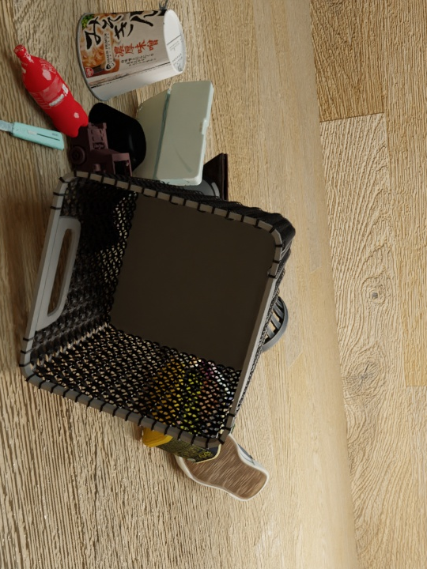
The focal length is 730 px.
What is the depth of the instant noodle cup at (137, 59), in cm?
102.2
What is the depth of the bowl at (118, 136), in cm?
104.7
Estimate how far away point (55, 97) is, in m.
0.850
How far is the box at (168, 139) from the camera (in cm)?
109.7
